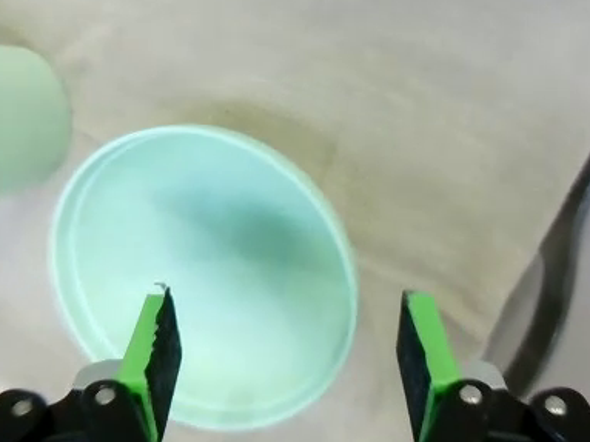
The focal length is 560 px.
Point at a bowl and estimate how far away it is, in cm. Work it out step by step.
Pixel: (205, 273)
Opposite edges: (72, 175), (339, 369)
Apparent size = √((339 - 72)² + (369 - 175)²) = 330 px
Physical size ≈ 11.6 cm
Depth = focal length × physical size / apparent size = 560 × 11.6 / 330 = 19.7 cm
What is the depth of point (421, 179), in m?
0.206
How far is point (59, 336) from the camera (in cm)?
26.9
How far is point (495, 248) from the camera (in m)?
0.196
